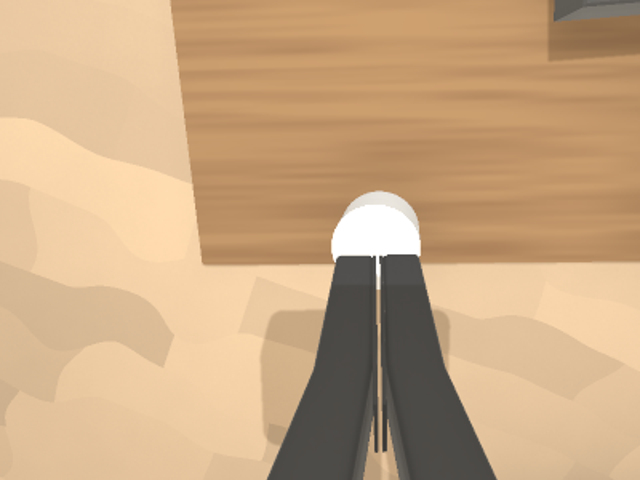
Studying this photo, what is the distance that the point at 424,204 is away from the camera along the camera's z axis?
120 millimetres

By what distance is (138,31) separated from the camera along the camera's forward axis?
0.12 metres

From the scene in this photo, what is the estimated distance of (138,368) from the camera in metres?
0.16

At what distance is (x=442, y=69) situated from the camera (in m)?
0.11

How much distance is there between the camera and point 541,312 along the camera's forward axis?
12.5cm

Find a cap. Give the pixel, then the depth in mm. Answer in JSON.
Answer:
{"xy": [376, 228], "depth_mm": 109}

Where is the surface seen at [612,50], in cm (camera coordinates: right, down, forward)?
(7.4, -4.8, 9.8)

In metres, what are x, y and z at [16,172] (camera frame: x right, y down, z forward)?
(-0.085, -0.021, 0.144)

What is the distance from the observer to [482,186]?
115mm

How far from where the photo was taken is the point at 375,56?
11.0cm

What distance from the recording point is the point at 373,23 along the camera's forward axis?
0.11m
